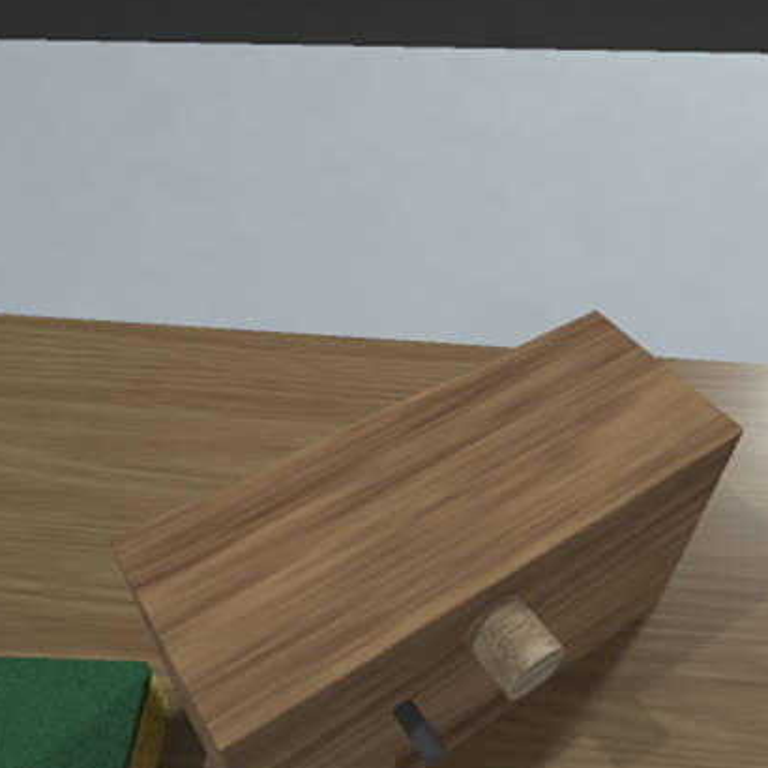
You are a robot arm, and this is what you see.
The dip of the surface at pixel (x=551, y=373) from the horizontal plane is 0°.
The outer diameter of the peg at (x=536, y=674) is 2.1 centimetres.
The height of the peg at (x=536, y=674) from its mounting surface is 2.1 centimetres.
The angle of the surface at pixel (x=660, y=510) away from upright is 0°.
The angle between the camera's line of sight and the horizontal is 45°.
